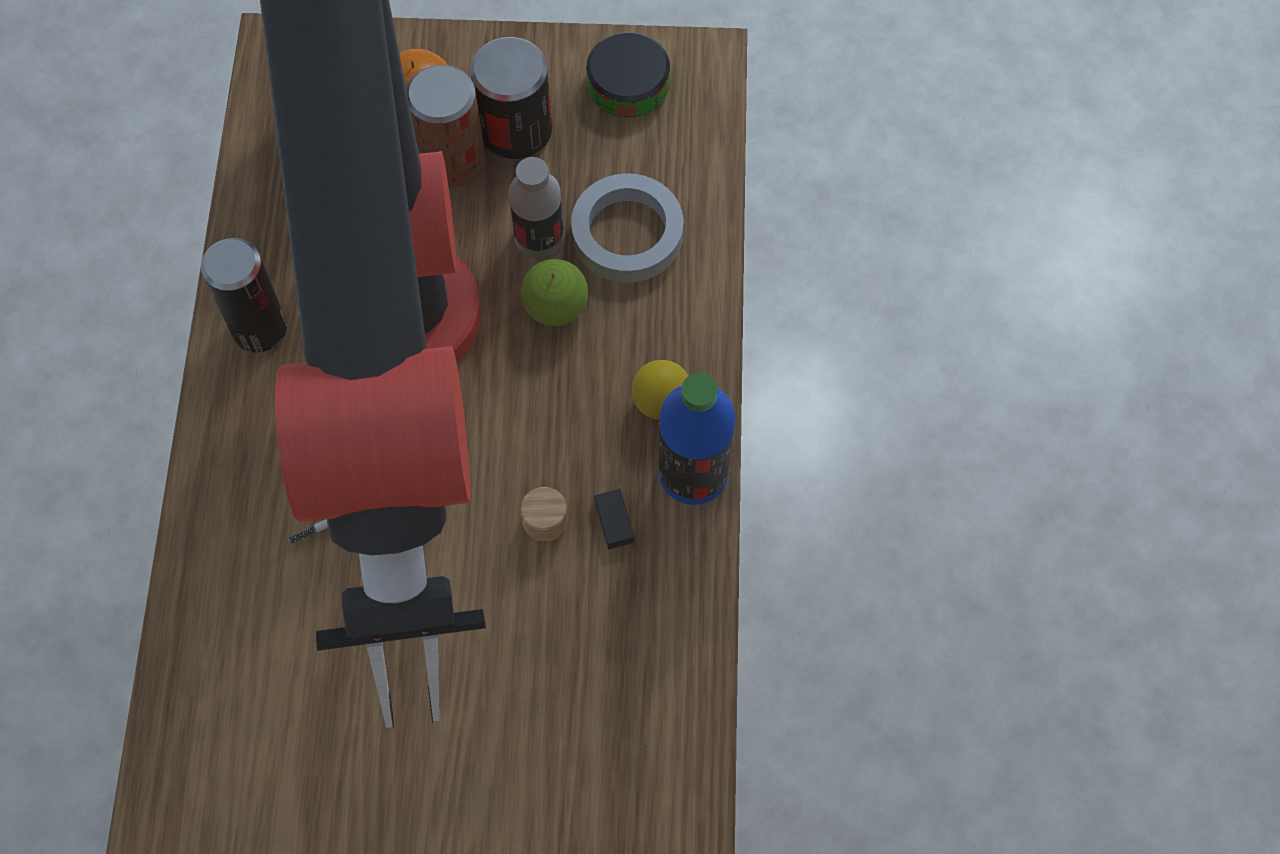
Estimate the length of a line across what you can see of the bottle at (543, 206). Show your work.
True size ~ 4.7 cm
Edge pixels: (511, 209), (561, 205)
Size in pixels = sqrt((561 - 511)**2 + (209 - 205)**2) = 50 px
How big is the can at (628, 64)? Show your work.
True size ~ 8.9 cm
Edge pixels: (628, 32), (628, 116)
Size in pixels = 116 - 32 = 84 px
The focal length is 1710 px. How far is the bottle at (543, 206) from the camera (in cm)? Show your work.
Distance = focal length * true size / size in pixels = 1710 * 4.7 / 50 = 160.7 cm
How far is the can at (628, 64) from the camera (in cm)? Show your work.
Distance = focal length * true size / size in pixels = 1710 * 8.9 / 84 = 181.2 cm
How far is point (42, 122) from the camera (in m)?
2.593
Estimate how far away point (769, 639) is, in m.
2.265
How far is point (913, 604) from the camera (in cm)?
228.4
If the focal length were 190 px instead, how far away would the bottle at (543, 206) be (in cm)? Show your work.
Distance = focal length * true size / size in pixels = 190 * 4.7 / 50 = 17.9 cm
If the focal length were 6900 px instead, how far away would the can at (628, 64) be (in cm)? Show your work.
Distance = focal length * true size / size in pixels = 6900 * 8.9 / 84 = 731.1 cm
